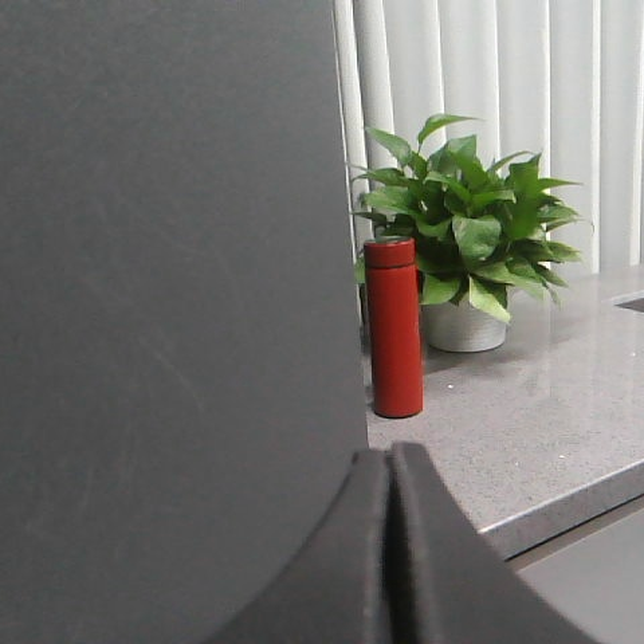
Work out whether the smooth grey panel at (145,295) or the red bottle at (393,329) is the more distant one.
red bottle
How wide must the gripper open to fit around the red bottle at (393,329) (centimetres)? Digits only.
6.1
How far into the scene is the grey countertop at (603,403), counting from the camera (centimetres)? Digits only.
82.8
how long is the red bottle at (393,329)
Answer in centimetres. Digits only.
22.7
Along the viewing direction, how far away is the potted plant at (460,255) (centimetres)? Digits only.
89.9
